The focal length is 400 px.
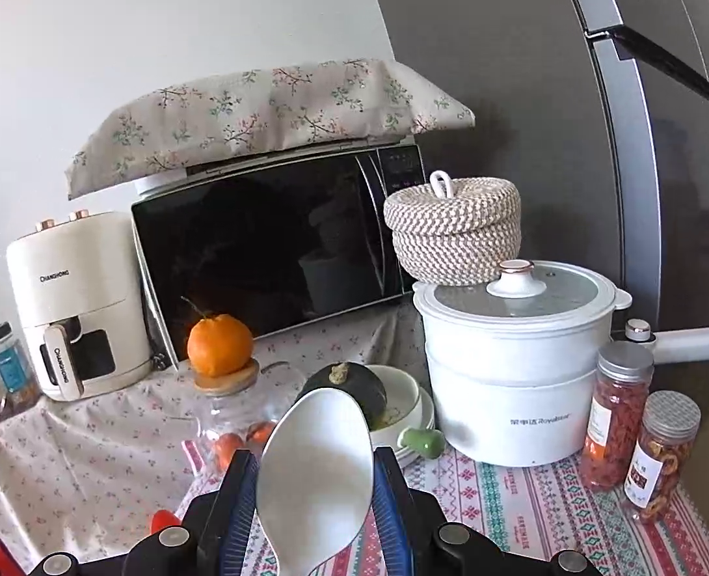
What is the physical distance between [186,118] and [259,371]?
349 mm

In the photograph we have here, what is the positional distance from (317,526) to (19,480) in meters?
0.72

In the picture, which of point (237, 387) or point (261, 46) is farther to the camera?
point (261, 46)

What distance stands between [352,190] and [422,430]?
1.200ft

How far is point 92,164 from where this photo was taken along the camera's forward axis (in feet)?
1.32

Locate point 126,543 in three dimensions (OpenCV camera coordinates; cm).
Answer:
(-38.3, 41.9, 49.2)

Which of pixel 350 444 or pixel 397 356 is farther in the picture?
pixel 397 356

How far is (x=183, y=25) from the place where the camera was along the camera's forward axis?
72.5cm

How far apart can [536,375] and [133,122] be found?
550mm

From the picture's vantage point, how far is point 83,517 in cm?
50.5

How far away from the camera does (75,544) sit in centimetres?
45.8

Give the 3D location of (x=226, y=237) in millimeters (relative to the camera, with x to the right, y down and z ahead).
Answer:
(-175, -73, 536)

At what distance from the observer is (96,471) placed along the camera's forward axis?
0.53 m

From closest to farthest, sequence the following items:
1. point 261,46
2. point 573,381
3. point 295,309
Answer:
point 573,381
point 295,309
point 261,46

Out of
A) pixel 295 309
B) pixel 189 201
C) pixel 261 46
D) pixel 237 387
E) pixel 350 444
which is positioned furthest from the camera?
pixel 261 46

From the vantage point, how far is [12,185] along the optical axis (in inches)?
24.51

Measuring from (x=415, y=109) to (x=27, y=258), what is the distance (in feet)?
2.10

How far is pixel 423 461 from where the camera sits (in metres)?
0.43

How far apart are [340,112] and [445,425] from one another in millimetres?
443

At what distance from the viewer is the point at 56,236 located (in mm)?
485

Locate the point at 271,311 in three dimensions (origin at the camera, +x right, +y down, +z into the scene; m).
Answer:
(-0.122, 0.034, 0.585)

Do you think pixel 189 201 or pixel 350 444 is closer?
pixel 350 444

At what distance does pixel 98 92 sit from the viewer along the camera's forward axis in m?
0.68
